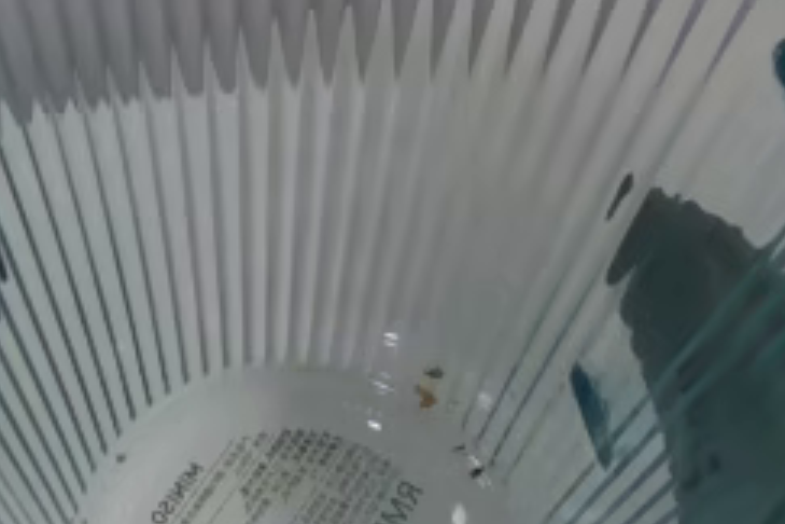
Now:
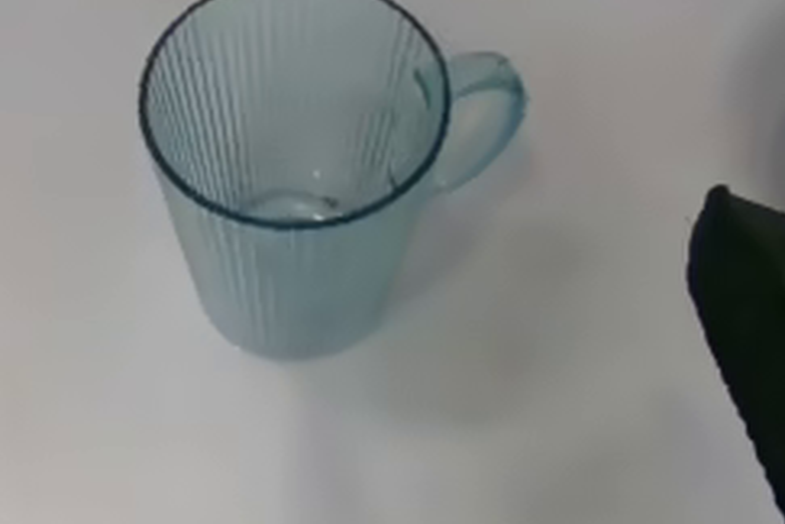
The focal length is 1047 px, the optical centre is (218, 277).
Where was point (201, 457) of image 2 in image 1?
out of view
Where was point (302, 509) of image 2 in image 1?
out of view
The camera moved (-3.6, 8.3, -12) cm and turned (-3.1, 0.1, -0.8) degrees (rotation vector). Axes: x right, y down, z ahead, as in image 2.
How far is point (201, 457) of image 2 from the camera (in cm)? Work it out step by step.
In image 1: out of view, so can't triangulate
Estimated depth ≈ 35.3 cm
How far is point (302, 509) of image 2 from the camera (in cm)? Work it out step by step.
In image 1: out of view, so can't triangulate
Estimated depth ≈ 34.3 cm
